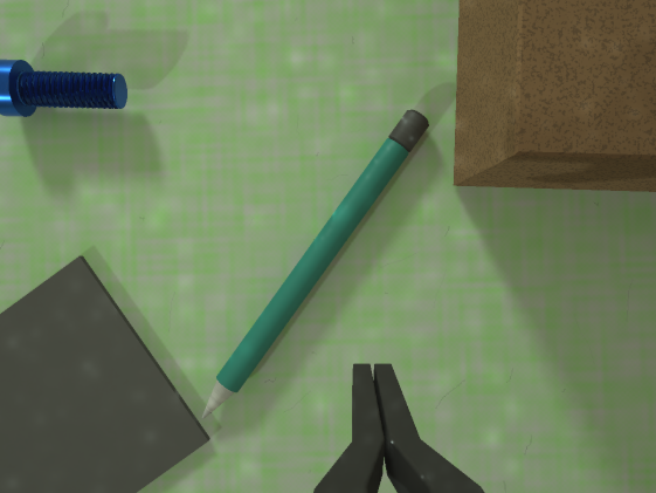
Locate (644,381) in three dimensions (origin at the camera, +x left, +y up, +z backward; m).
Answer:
(-0.106, -0.045, -0.194)

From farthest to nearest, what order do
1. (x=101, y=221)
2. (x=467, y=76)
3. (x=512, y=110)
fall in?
(x=101, y=221), (x=467, y=76), (x=512, y=110)

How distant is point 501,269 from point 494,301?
0.011m

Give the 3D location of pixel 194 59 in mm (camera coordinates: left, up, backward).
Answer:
(47, 65, -196)

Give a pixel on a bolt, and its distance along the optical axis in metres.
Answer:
(50, 89), 0.183 metres

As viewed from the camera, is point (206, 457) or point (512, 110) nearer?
point (512, 110)

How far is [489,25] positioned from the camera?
0.152 m

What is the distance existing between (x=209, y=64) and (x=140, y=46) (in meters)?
0.025

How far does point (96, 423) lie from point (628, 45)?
0.192 metres

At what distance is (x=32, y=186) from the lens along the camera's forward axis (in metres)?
0.198

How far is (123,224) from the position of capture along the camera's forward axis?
0.197m

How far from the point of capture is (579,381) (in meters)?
0.194

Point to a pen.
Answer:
(317, 258)

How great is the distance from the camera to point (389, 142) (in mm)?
187

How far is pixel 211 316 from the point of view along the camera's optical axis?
0.197 meters

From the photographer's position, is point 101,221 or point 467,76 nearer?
point 467,76

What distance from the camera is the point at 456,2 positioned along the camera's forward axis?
19.4 cm

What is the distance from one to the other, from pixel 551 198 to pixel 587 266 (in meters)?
0.026

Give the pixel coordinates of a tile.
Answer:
[61,404]

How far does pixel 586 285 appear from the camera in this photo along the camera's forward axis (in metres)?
0.194
